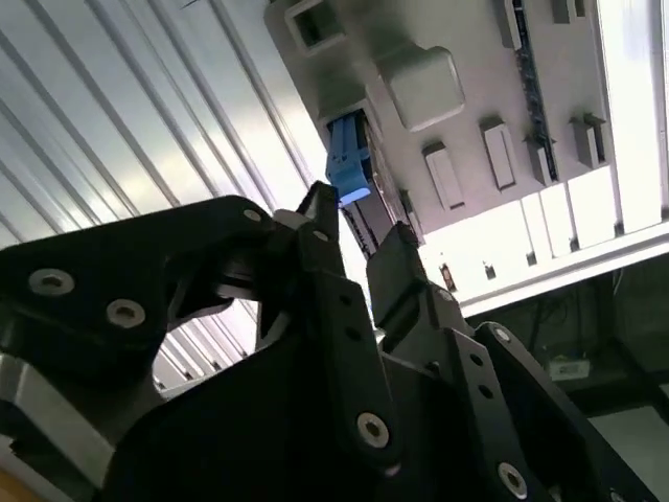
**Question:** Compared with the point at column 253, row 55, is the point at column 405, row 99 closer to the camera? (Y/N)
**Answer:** Y

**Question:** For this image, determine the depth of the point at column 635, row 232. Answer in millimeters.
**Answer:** 380 millimetres

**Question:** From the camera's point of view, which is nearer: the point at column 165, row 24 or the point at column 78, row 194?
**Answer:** the point at column 165, row 24

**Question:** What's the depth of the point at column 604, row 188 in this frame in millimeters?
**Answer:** 359 millimetres

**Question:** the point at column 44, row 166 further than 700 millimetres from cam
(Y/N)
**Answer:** N

